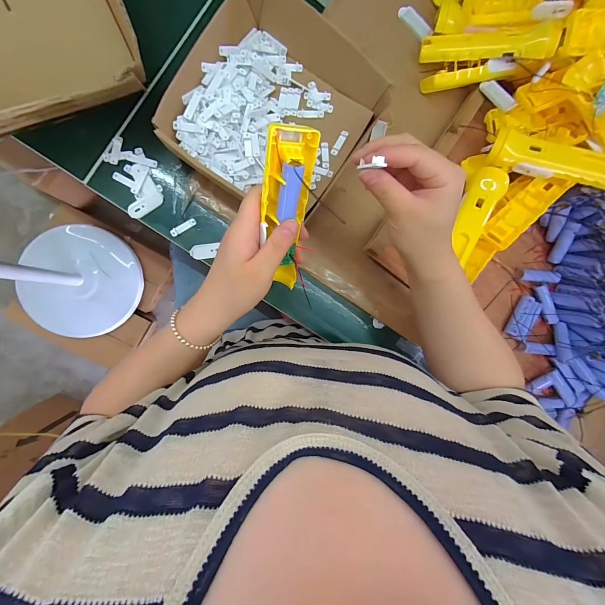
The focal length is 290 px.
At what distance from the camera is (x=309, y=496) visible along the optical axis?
6.68 inches

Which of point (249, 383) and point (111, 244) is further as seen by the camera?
point (111, 244)

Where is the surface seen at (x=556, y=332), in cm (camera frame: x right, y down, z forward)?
(40.2, 4.7, 46.4)

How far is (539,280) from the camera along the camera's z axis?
17.87 inches

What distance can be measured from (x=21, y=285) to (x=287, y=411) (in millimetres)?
1118

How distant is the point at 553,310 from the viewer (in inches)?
17.98

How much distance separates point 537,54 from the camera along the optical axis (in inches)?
14.78

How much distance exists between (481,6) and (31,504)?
0.681 meters

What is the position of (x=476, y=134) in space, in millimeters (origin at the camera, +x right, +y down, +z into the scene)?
(257, -249, 432)

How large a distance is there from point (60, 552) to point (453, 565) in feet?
0.666

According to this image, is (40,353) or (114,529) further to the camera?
(40,353)

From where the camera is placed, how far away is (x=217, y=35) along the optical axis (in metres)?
0.357

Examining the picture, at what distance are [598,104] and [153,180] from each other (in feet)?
1.930

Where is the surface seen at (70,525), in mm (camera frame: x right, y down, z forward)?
(-130, 125, 164)

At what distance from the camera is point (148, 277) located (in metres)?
1.040

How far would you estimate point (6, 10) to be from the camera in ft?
1.038

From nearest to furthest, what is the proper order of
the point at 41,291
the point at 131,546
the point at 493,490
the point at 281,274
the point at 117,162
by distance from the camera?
the point at 131,546 < the point at 493,490 < the point at 281,274 < the point at 117,162 < the point at 41,291

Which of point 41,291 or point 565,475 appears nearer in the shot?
point 565,475

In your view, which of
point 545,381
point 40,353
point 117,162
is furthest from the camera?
point 40,353

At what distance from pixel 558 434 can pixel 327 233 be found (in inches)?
13.24

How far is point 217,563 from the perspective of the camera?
146 mm

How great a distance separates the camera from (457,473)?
0.614 ft

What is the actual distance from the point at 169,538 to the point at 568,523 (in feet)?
0.746
